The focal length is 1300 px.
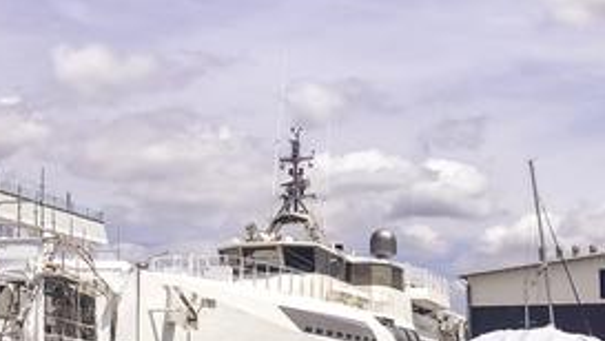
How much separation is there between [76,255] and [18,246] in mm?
6542

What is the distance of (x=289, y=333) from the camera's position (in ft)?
157

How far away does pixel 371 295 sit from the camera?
58826 millimetres

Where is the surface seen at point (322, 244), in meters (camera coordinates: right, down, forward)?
(0.84, 3.22, 56.76)

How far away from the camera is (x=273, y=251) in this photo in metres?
54.9

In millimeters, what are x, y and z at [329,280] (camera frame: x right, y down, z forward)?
(1099, 4627, 55247)

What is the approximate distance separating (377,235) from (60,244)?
83.4 feet

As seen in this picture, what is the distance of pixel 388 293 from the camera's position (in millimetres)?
60216

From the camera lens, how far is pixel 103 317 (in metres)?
43.3

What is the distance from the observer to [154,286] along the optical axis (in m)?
42.5

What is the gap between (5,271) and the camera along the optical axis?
42.2m

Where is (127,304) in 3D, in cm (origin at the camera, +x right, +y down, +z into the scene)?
(-572, 438, 4230)

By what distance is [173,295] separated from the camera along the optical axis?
42.3 metres

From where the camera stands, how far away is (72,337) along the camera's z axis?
4258 cm
